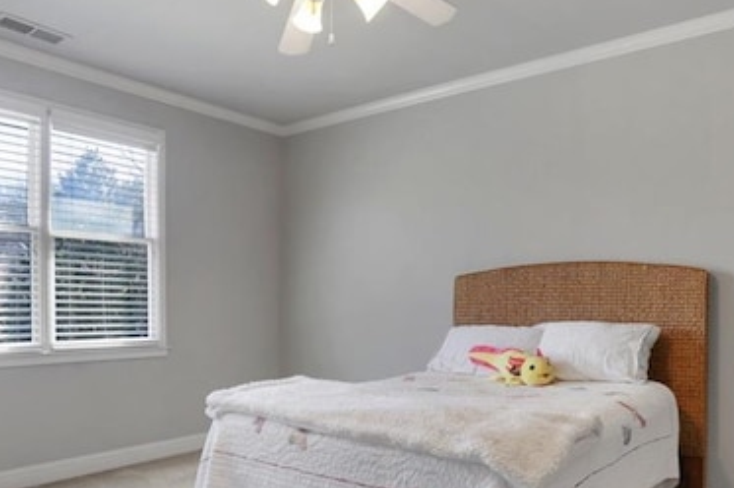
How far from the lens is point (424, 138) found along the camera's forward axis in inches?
180

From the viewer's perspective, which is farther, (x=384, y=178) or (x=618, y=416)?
(x=384, y=178)

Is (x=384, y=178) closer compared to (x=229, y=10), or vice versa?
(x=229, y=10)

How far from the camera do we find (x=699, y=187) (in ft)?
11.3

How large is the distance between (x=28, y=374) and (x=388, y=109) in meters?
3.03

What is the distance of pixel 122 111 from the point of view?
432 centimetres

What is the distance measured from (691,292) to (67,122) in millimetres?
3790

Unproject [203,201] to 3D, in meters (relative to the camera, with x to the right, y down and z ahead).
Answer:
(-1.24, -0.31, 4.78)

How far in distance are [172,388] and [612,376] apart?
298cm

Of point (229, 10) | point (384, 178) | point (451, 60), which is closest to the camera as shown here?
point (229, 10)

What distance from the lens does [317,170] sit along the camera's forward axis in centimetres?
521

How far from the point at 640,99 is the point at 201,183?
3024 millimetres

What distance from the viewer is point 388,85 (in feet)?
14.6

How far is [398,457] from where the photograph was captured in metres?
1.93

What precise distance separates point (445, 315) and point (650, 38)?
2.04m

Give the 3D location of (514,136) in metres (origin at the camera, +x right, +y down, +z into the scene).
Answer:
(0.94, -0.67, 4.13)

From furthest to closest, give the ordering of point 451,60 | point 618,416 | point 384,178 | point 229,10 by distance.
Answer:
point 384,178
point 451,60
point 229,10
point 618,416

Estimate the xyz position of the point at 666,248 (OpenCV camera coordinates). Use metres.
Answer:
(1.65, 0.04, 3.51)

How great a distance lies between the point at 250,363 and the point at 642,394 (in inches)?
123

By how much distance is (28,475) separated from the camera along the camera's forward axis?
3.59m

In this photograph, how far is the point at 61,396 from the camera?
150 inches

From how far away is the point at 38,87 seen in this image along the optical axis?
3.88 m

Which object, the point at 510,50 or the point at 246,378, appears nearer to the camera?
the point at 510,50
